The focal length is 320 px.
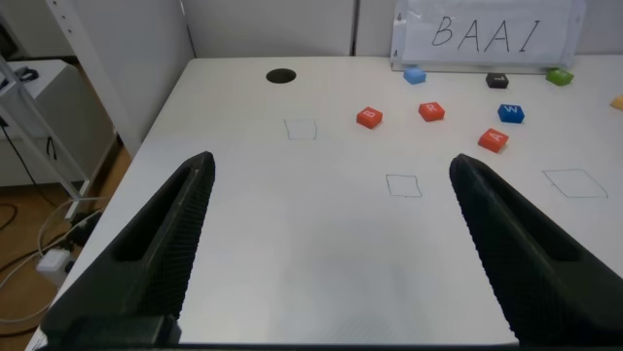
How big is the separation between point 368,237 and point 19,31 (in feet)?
9.760

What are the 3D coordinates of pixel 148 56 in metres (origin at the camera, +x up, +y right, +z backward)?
(0.196, -0.261, -0.517)

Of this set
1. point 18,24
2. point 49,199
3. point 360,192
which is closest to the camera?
point 360,192

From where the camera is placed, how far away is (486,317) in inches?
11.66

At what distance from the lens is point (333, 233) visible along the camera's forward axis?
1.195ft

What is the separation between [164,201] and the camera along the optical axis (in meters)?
0.096

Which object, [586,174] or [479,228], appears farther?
[586,174]

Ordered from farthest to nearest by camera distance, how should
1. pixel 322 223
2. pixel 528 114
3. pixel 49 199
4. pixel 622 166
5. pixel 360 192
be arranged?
1. pixel 49 199
2. pixel 528 114
3. pixel 622 166
4. pixel 360 192
5. pixel 322 223

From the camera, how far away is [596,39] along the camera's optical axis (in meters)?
0.644

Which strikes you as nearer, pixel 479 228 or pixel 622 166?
pixel 479 228

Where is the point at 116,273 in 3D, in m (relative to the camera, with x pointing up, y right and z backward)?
(-0.023, -0.044, -0.072)

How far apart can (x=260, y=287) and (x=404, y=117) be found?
0.355 metres

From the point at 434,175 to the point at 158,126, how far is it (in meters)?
0.433

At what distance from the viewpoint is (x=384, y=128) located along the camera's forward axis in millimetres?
500

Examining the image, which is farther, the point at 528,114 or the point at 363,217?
the point at 528,114

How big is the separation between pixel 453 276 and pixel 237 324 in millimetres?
223

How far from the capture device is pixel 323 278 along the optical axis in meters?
0.325

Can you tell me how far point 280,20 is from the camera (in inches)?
24.78

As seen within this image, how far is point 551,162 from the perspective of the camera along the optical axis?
0.441 m

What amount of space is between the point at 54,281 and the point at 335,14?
45.88 inches

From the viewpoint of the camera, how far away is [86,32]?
378 mm

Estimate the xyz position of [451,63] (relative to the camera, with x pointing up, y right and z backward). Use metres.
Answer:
(0.216, 0.285, -0.613)

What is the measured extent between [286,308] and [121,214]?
0.241 m
